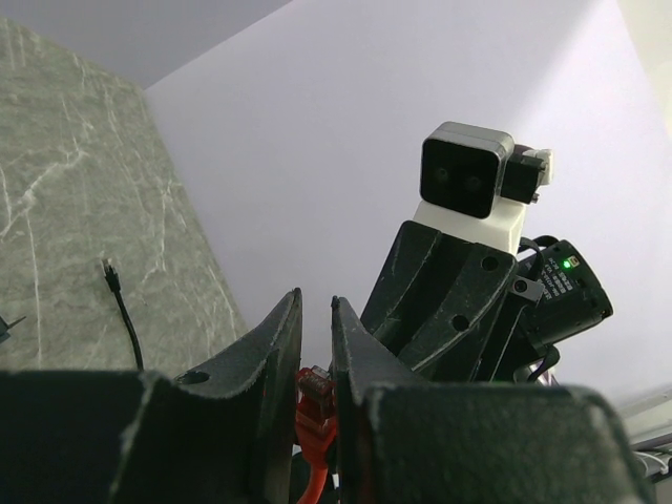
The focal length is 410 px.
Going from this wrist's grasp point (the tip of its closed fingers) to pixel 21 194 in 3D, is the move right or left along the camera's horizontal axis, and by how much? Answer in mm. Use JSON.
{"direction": "left", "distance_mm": 341}

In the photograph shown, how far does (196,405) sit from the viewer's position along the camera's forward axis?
0.139 feet

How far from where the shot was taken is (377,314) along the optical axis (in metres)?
0.187

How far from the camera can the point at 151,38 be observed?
718mm

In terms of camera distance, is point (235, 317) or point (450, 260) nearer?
point (450, 260)

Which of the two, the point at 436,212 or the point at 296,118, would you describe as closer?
the point at 436,212

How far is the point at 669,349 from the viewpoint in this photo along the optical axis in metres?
0.730

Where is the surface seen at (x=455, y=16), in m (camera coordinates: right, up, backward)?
(0.220, 0.435, -0.742)

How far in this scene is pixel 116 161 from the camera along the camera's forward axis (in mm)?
645

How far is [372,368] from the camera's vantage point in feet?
0.269

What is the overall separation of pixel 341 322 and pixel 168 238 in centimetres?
64.7

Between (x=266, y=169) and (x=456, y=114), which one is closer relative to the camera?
(x=456, y=114)

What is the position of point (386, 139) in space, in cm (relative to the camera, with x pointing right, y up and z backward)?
(9.9, 21.8, -77.4)

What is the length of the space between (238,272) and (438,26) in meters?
0.602

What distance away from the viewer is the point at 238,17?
76.7cm

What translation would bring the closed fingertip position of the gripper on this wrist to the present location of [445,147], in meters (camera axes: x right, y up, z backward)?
(0.062, 0.072, -0.057)

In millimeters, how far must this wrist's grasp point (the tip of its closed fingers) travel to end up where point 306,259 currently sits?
666

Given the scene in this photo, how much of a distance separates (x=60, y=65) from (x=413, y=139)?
58.6 cm

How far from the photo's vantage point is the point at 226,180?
830mm

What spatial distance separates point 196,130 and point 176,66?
0.135 metres

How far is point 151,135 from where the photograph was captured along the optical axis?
2.584ft

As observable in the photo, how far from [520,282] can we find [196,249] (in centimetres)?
66.2

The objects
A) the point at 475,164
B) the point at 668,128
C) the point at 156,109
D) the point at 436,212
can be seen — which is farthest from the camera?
the point at 156,109

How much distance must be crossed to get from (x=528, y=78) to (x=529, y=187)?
0.650m

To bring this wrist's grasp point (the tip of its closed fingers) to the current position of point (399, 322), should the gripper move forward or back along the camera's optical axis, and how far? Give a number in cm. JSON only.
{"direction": "forward", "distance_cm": 4.4}

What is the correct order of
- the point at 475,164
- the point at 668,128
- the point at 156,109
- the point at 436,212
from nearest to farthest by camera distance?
the point at 475,164 < the point at 436,212 < the point at 668,128 < the point at 156,109

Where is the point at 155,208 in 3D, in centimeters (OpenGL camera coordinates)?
(-30.3, 7.8, -69.5)
